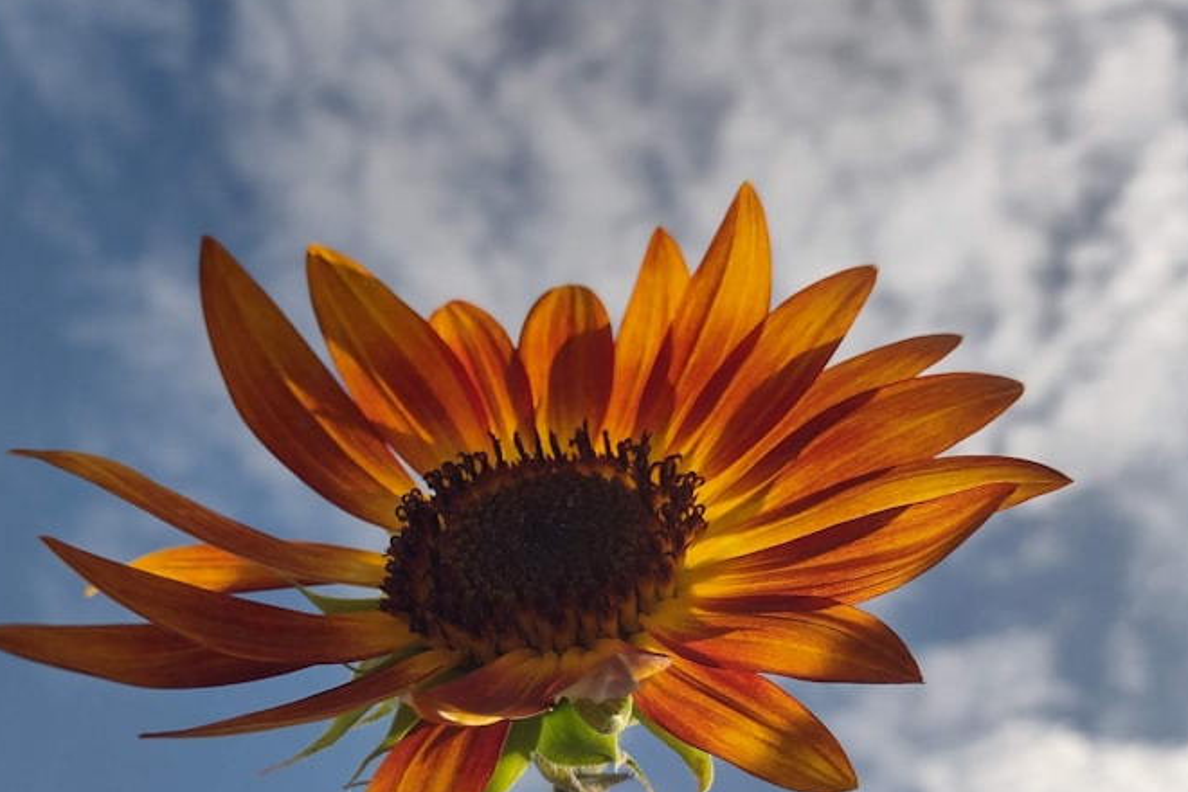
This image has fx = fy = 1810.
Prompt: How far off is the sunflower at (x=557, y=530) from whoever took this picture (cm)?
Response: About 27.8 cm

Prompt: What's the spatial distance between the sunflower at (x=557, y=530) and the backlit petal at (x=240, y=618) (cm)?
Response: About 6.3 cm

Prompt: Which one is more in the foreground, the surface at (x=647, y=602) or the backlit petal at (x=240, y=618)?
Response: The backlit petal at (x=240, y=618)

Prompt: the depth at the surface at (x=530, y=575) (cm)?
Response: About 26.7 cm

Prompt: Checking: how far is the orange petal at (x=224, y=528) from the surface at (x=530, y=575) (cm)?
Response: About 4.5 cm

